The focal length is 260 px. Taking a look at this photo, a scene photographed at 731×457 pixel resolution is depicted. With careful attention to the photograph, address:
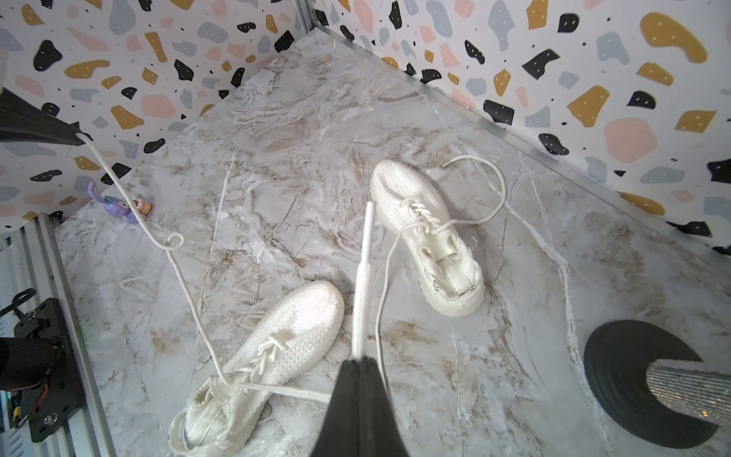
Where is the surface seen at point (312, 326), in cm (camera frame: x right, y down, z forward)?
(-6.2, 12.0, 33.2)

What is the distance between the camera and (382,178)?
400mm

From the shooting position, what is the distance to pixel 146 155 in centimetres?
60.4

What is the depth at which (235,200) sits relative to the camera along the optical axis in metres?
0.468

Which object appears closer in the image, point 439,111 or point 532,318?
point 532,318

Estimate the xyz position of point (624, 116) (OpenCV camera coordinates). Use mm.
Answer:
(332, -129, 321)

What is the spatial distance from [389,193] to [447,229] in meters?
0.106

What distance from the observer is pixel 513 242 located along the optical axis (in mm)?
362

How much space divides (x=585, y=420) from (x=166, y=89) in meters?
0.865

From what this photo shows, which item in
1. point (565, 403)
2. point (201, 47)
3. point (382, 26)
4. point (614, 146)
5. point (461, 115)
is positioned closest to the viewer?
point (565, 403)

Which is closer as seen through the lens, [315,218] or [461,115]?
[315,218]

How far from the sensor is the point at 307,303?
34.4cm

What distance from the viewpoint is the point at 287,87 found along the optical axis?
566 millimetres

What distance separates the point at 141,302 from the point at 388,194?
0.431m

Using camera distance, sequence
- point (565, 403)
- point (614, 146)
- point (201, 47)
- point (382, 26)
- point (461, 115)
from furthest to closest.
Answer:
point (201, 47) > point (382, 26) > point (461, 115) > point (614, 146) > point (565, 403)

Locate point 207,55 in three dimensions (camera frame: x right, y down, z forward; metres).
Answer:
(-0.342, -0.357, 0.572)

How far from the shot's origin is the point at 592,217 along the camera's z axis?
0.358 m

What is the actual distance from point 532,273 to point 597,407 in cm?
14.4

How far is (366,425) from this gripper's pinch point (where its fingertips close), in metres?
0.030

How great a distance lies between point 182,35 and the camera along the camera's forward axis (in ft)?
1.727

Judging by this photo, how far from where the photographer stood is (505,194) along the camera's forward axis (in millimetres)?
390

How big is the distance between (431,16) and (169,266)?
58.8cm

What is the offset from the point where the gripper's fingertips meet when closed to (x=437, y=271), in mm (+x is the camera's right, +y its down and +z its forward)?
(90, -2, 206)

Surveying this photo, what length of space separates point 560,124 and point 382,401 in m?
0.468

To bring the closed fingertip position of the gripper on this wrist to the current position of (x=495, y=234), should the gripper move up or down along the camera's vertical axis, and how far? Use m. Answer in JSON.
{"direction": "up", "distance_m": 0.040}

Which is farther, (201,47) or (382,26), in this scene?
(201,47)

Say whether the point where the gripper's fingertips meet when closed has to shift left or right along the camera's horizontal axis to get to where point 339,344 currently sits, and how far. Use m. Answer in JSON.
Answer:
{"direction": "left", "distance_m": 0.028}
